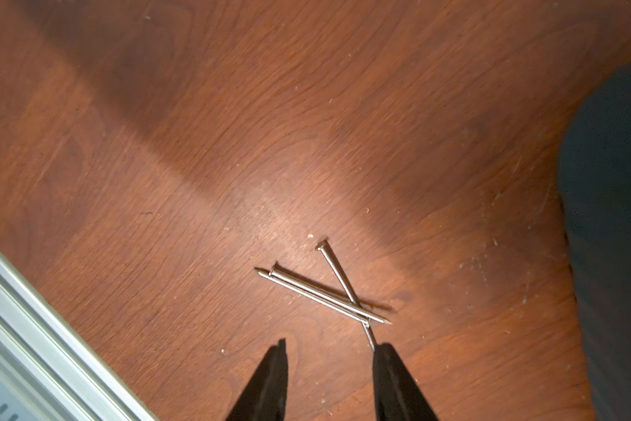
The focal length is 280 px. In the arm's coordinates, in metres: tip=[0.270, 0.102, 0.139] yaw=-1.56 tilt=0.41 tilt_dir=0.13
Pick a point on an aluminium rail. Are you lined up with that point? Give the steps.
Aluminium rail: at (33, 325)
Going straight down, the gripper lands at: (346, 266)
Offset right in the picture ≈ -0.274 m
Offset up in the picture ≈ -0.057 m
Picture right, in the arm's axes = (cos(yaw), sin(yaw)) = (cos(-1.56), sin(-1.56)) = (0.011, -1.000)
Picture up, in the arm's axes = (-sin(yaw), cos(yaw)) = (1.000, 0.011)
Move = offset right × picture right + offset up × picture up = -0.274 × (0.011, -1.000) + (-0.057) × (1.000, 0.011) = (-0.060, 0.273) m
Target = tip + move = (0.270, 0.102) + (-0.060, 0.273) = (0.210, 0.375) m
Length of the move = √((-0.060)² + 0.273²) = 0.280 m
Lined up (within 0.02 m)? 0.280 ≥ 0.02, so no
